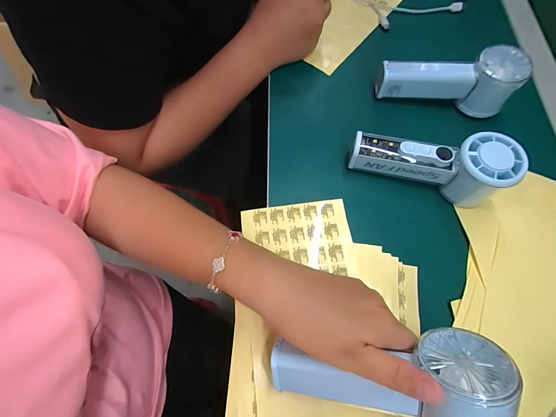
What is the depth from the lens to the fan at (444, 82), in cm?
34.4
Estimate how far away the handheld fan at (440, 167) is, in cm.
29.8
